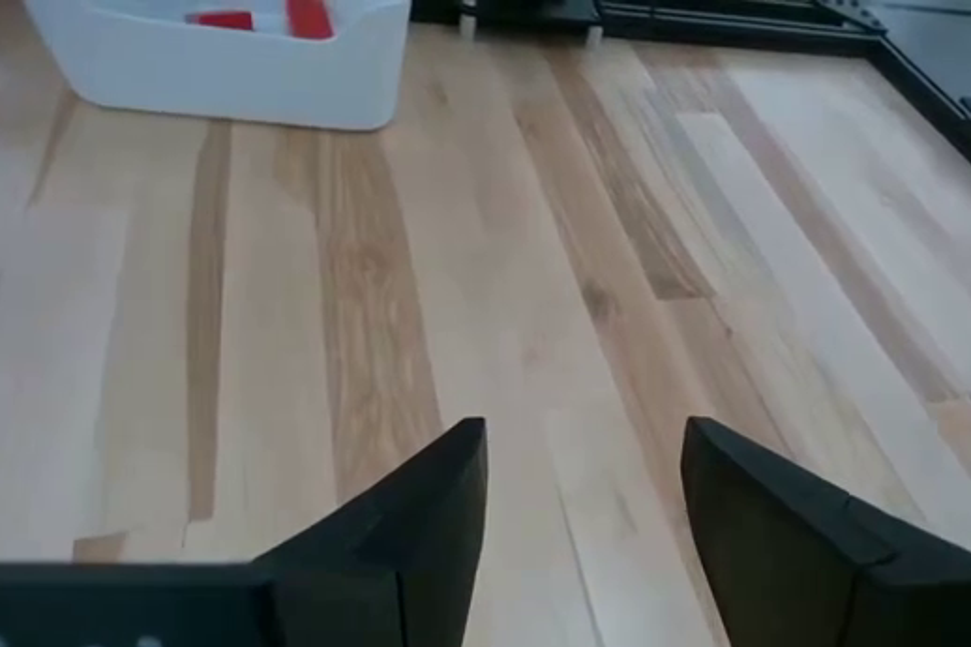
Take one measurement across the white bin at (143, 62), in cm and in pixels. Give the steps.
True size ~ 17.7 cm
Edges: (59, 64), (400, 64)
Apparent size = 400 - 59 = 341 px
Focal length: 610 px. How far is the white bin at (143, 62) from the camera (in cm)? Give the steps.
Depth = focal length * true size / apparent size = 610 * 17.7 / 341 = 31.7 cm
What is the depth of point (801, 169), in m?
0.46
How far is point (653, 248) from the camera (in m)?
0.37
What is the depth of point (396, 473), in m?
0.08
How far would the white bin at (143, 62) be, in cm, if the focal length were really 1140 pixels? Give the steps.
Depth = focal length * true size / apparent size = 1140 * 17.7 / 341 = 59.2 cm
